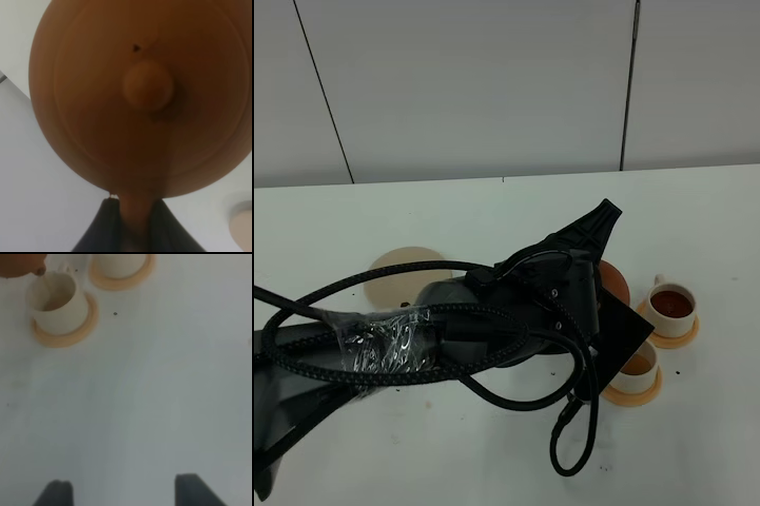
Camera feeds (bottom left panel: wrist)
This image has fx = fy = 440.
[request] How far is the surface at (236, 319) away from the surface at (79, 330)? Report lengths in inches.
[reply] Just about 6.1 in.
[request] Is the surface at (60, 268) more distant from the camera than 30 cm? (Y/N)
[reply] Y
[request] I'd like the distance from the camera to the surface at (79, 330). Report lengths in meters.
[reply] The camera is 0.456 m from the surface at (79, 330).
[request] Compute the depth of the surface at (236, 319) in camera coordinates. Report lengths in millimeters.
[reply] Maybe 424 mm.
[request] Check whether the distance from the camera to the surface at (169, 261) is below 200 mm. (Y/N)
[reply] N
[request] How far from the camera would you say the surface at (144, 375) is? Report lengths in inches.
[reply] Close to 16.4 in.
